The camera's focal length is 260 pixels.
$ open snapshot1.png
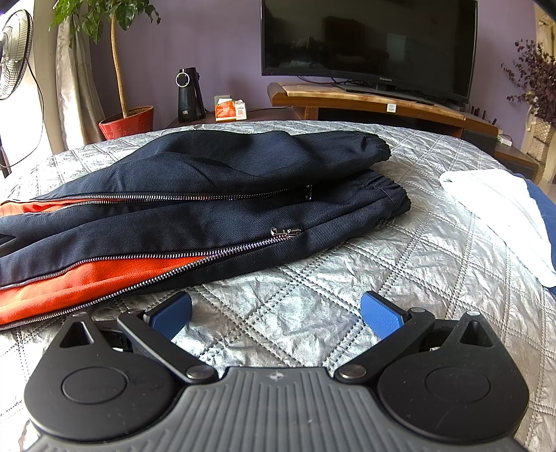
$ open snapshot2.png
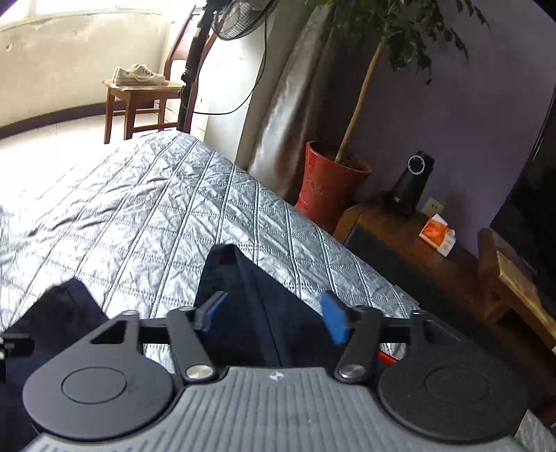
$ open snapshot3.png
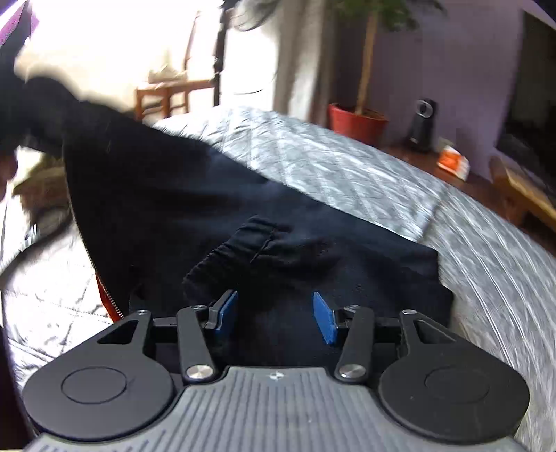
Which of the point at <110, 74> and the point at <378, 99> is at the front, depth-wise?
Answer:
the point at <378, 99>
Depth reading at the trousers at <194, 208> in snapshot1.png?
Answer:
roughly 19 cm
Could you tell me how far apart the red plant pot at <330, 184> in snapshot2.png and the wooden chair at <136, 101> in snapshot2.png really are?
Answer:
roughly 89 cm
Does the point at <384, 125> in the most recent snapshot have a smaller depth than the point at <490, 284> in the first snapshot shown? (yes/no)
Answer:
no
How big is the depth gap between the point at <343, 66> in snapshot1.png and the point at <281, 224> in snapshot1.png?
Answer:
roughly 69 cm
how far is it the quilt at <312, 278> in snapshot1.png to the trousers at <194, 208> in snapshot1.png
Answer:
roughly 10 cm
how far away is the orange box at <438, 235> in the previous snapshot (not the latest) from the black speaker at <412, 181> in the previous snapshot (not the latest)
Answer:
roughly 23 cm
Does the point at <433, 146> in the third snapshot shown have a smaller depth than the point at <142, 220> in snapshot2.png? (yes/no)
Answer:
no
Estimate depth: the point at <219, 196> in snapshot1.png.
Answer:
roughly 19 cm
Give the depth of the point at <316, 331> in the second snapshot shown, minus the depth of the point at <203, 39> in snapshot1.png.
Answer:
-69 cm
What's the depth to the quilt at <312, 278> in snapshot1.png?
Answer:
roughly 16 cm
